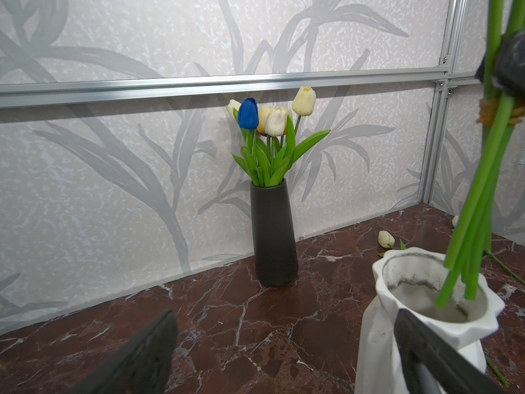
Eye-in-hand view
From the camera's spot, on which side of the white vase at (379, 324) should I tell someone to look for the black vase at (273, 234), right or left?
left
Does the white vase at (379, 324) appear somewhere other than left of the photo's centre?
yes
